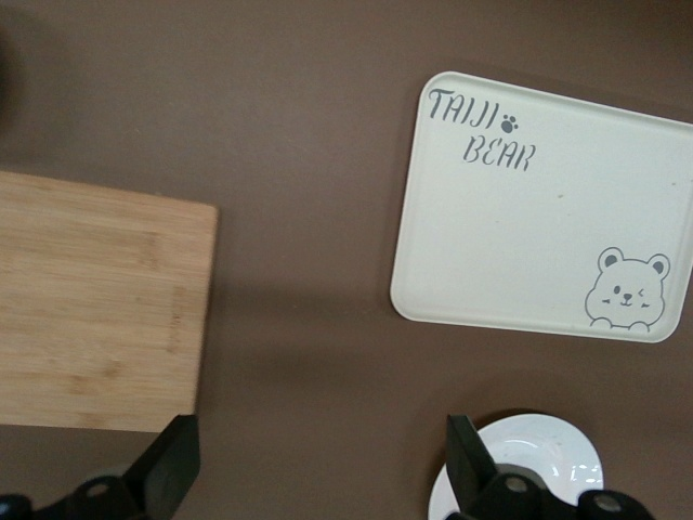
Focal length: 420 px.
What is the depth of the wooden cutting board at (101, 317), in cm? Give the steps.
True size ~ 23.7 cm
Edges: (96, 427), (108, 189)
Size in the image = sqrt((108 - 96)**2 + (427 - 189)**2) = 238 px
Depth = focal length * true size / size in the image = 420 * 23.7 / 238 = 41.8 cm
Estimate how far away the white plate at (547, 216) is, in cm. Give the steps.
True size ~ 26.9 cm
Edges: (533, 331), (568, 98)
Size in the image = sqrt((568 - 533)**2 + (331 - 98)**2) = 236 px
Depth = focal length * true size / size in the image = 420 * 26.9 / 236 = 47.9 cm
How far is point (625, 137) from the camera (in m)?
0.486
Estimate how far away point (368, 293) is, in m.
0.461
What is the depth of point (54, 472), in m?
0.427
